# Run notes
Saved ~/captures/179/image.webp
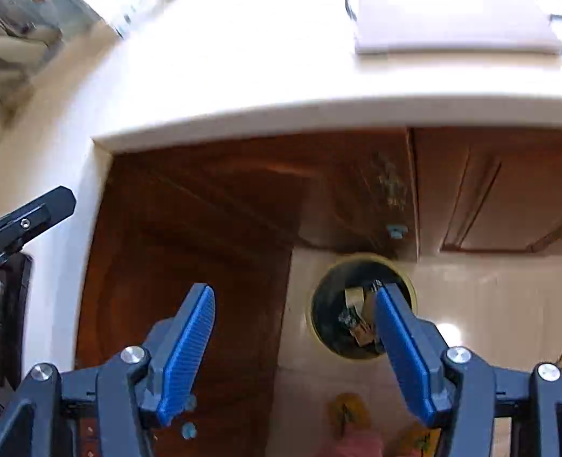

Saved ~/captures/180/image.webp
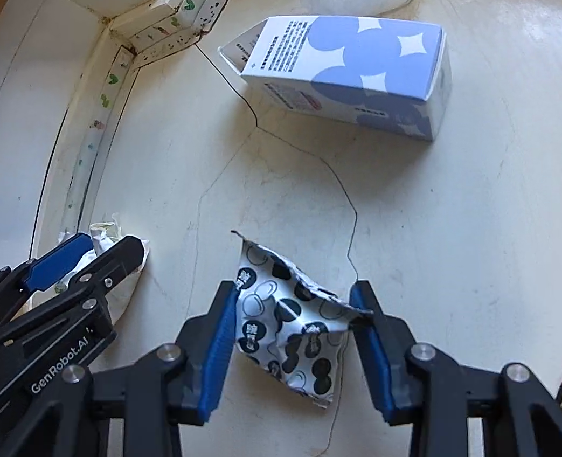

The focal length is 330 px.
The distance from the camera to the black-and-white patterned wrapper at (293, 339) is 10.2 centimeters.
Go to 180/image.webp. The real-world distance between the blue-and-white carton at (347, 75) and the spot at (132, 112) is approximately 20.1 centimeters.
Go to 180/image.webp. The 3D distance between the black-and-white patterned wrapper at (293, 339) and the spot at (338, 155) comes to 8.5 centimeters.
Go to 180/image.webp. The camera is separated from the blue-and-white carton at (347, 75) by 11.0 centimeters.
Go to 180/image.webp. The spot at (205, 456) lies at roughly 15.9 centimeters from the camera.
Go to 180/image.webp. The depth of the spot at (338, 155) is 14.7 centimeters.
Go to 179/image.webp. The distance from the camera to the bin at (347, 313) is 85.8 centimeters.
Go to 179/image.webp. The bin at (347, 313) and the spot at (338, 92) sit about 73.3 centimeters from each other.
